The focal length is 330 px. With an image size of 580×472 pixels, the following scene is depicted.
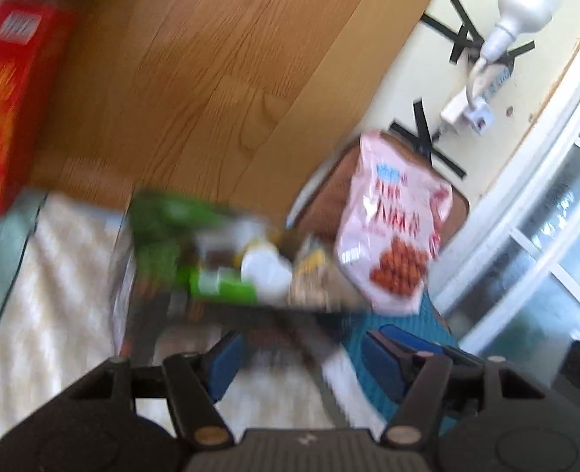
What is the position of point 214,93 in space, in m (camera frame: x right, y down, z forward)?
(-0.085, -0.160, 0.334)

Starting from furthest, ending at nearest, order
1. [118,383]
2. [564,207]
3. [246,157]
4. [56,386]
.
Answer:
[564,207], [246,157], [56,386], [118,383]

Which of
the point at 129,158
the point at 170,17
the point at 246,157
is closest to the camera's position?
the point at 170,17

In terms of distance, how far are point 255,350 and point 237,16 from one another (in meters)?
0.324

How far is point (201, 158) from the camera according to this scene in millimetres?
387

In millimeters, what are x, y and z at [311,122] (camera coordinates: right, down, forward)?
(25, -142, 389)

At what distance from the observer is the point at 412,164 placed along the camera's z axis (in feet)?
1.457

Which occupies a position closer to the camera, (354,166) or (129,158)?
(129,158)

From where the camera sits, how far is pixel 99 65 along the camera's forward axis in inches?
10.57

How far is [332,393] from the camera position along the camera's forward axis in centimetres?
27.6

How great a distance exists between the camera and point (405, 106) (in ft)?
1.441

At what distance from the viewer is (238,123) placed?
0.368 m

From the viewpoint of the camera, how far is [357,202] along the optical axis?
42.8 cm

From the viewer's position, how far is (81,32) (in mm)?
236

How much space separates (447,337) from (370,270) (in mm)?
229

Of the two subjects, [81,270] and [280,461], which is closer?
[280,461]

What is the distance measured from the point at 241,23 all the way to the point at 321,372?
36.8cm

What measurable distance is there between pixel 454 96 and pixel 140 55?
456mm

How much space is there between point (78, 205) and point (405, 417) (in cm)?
35.5

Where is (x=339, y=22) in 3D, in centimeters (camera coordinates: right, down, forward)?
(5.4, -25.1, 31.8)

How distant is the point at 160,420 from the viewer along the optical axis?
0.171m

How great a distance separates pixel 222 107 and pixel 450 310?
64.4 cm

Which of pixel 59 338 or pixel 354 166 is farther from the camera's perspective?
pixel 354 166
